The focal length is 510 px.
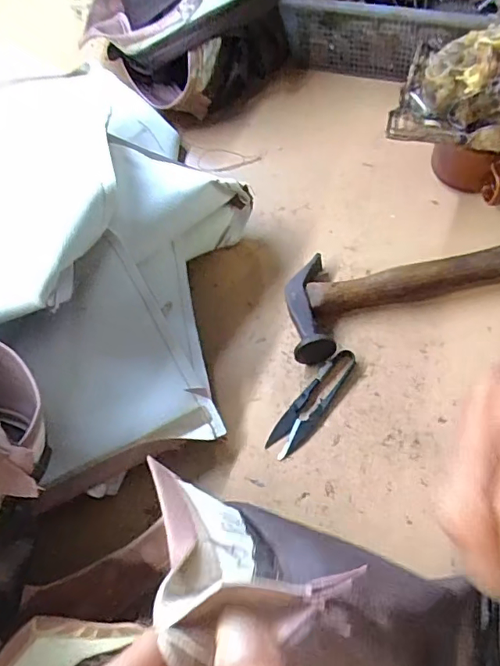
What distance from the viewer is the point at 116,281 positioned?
0.381 meters

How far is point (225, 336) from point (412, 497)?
194 mm

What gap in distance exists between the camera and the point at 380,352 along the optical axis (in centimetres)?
41.3

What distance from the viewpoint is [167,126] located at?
539 millimetres

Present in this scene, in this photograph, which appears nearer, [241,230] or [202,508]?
[202,508]

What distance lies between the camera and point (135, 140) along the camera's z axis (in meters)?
0.529

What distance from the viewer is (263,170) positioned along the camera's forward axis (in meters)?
0.524

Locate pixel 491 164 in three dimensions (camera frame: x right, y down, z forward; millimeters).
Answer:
(205, -142, 423)

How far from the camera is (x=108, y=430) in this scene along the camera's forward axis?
368mm

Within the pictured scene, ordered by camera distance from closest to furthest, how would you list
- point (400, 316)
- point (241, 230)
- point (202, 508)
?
point (202, 508) < point (400, 316) < point (241, 230)

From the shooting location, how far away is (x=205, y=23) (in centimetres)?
48.3

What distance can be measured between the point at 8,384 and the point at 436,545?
30.2cm

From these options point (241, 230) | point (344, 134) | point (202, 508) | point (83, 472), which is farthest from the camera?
point (344, 134)

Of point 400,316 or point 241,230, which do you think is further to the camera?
point 241,230

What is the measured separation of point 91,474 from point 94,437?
0.025 metres

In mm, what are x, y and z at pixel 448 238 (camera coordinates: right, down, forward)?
(177, -83, 446)

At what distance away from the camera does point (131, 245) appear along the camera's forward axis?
39.5 centimetres

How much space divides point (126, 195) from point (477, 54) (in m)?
0.292

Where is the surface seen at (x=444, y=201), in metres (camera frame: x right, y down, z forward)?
(0.183, -0.122, 0.469)

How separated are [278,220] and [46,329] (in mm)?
235

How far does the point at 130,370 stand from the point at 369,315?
0.653ft

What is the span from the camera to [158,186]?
16.52 inches

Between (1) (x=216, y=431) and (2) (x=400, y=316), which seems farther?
(2) (x=400, y=316)
